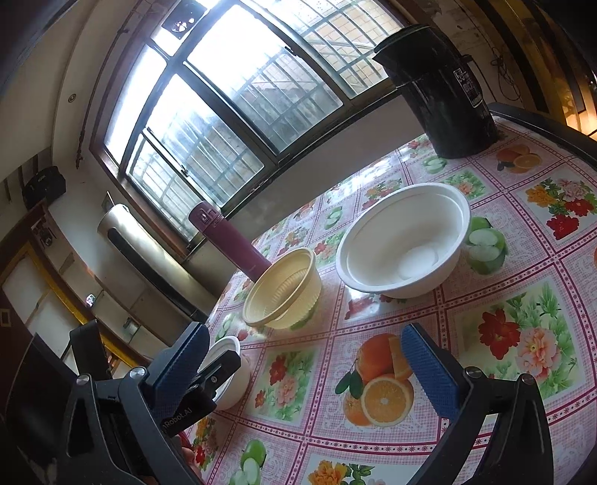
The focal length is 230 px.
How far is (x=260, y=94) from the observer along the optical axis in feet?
3.937

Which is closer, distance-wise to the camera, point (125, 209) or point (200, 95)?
point (200, 95)

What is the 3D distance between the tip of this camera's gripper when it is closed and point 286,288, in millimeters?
267

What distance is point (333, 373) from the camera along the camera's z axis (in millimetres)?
206

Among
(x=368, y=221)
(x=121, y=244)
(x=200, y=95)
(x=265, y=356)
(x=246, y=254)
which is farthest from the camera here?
(x=121, y=244)

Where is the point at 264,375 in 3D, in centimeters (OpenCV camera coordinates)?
(-5.3, 15.6, 27.1)

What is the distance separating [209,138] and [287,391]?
66.98 inches

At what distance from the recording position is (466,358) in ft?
0.414

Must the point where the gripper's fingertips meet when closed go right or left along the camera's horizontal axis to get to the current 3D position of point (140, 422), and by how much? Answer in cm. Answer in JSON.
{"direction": "left", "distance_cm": 4.7}

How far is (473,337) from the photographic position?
0.134 meters

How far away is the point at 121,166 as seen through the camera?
1.598 meters

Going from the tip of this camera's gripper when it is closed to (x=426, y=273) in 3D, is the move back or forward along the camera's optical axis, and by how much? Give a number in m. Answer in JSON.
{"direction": "forward", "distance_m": 0.021}

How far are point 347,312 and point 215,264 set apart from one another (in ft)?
6.193

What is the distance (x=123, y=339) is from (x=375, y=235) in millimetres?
2201

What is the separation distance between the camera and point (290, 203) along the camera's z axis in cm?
141.3

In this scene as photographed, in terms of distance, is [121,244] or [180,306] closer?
[121,244]

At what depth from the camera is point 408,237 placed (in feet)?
0.845

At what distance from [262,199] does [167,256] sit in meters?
1.088

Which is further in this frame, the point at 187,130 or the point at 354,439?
the point at 187,130

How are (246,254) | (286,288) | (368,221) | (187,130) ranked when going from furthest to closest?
(187,130)
(246,254)
(286,288)
(368,221)

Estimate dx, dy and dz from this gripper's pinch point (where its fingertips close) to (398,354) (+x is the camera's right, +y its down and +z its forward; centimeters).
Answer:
(8.0, 4.8, 4.6)

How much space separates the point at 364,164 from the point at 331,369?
1148mm

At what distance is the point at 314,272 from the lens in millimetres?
306

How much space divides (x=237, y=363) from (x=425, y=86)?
44.9 centimetres

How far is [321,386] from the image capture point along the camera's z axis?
0.203 meters

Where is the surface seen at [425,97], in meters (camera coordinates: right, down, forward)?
(0.200, -0.264, 0.273)

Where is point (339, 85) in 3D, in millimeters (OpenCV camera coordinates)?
(190, -937, 994)
